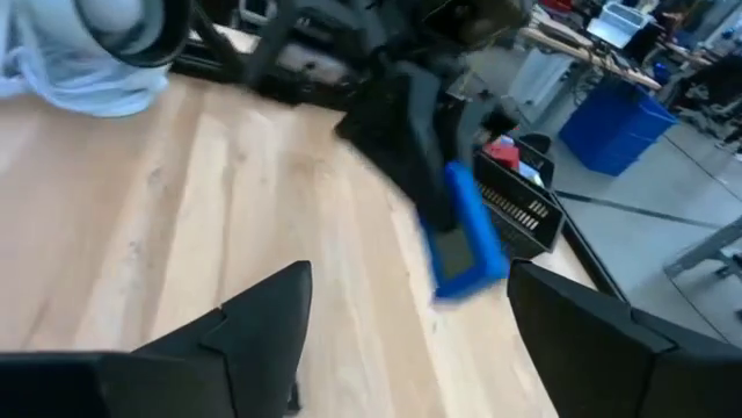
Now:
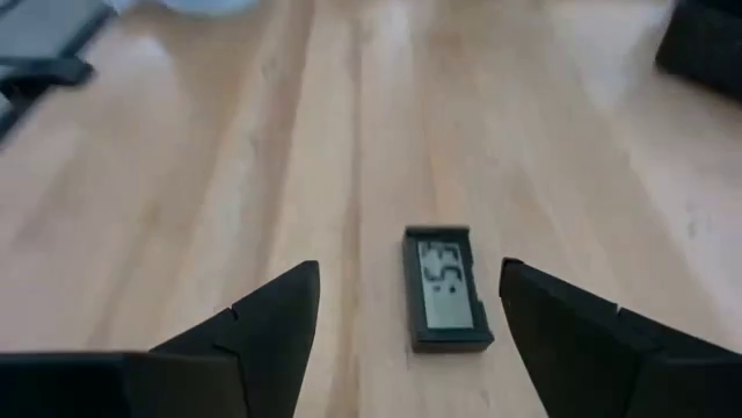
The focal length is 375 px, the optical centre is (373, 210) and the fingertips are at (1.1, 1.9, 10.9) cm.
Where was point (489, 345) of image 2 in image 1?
[299, 412]
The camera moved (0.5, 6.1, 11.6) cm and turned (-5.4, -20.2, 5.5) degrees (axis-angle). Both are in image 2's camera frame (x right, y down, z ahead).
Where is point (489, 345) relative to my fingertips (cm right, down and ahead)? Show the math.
Match in image 1: (299, 412)
Lens distortion: small
With the camera's turn undone = (299, 412) rotated by (5.4, 20.2, -5.5) degrees = (450, 368)
Disparity in x = 450 − 489 = -39 px
Pixels from centre = 450 − 373 = 77 px
Depth = (focal length × move right − pixels from centre × move ahead) ÷ disparity = (375 × 0.5 − 77 × 11.6) ÷ (-39) = (187.5 − 893.2) ÷ (-39) = -705.7 ÷ (-39) = 18.1 cm
Right of the camera = (x − centre x) × depth ÷ focal length = (489 − 373) × 18.1 ÷ 375 = 5.6 cm
Down from the camera = (y − centre y) × depth ÷ focal length = (345 − 210) × 18.1 ÷ 375 = 6.5 cm
From the fingertips = (right, down, depth) − fingertips = (5.6, 6.5, 18.1) − (1.1, 1.9, 10.9) = (4.5, 4.6, 7.2) cm
Is that point where the fingertips would close? no
